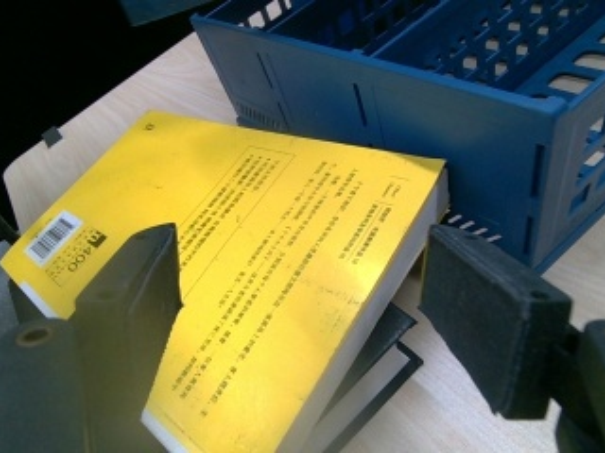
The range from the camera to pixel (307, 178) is 195 mm.
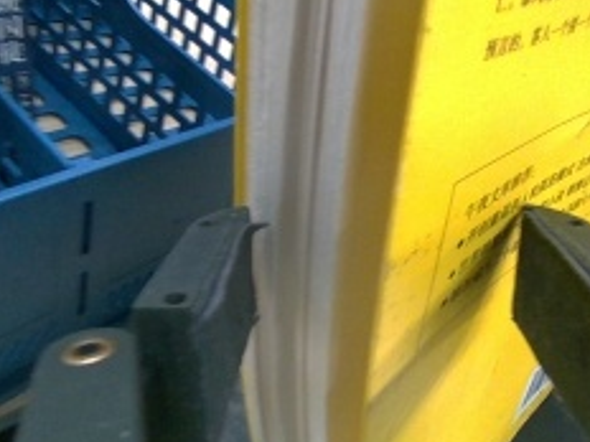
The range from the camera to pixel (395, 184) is 83 mm.
